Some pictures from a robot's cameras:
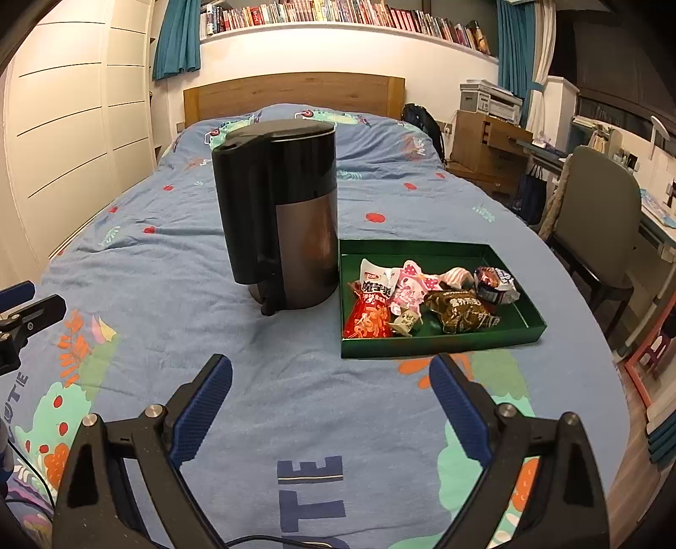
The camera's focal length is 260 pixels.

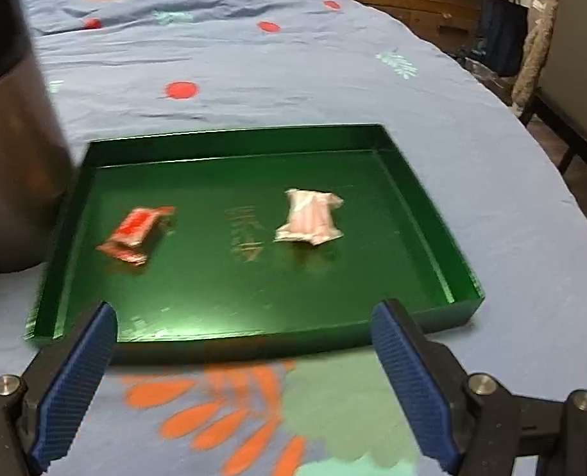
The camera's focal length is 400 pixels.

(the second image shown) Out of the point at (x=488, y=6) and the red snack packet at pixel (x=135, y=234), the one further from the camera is the point at (x=488, y=6).
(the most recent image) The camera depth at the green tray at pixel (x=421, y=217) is 331mm.
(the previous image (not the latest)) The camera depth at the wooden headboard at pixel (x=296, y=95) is 1414mm.
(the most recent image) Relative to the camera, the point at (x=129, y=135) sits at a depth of 384mm.
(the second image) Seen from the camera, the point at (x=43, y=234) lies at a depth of 277mm.
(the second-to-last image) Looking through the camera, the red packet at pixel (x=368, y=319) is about 318mm away.
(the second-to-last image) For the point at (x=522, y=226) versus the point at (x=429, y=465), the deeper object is the point at (x=522, y=226).
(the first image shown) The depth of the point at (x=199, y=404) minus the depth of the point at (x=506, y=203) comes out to -1431mm.
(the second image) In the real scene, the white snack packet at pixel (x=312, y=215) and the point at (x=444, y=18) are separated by 1640mm, point to point.
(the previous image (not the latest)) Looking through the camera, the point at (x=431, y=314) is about 344mm away.
